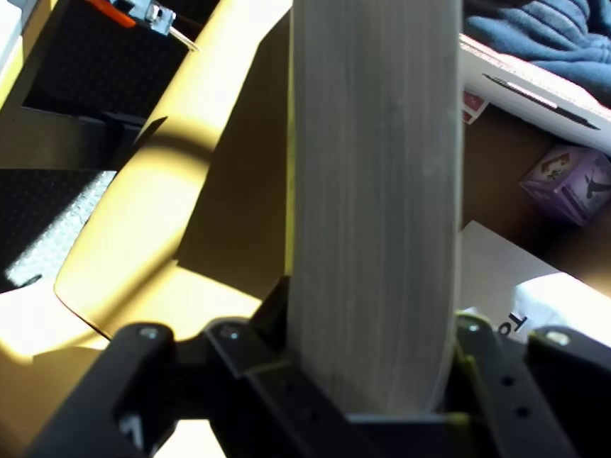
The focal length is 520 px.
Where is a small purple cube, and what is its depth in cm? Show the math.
Pixel: (575, 183)
Endpoints: (546, 155), (599, 208)
Size in pixels = √((599 - 546)² + (208 - 155)²) = 75 px
Physical size ≈ 8.2 cm
Depth = focal length × physical size / size in pixels = 520 × 8.2 / 75 = 56.9 cm
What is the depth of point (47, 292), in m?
0.797
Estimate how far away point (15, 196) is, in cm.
133.8
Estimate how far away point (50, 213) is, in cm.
131.4
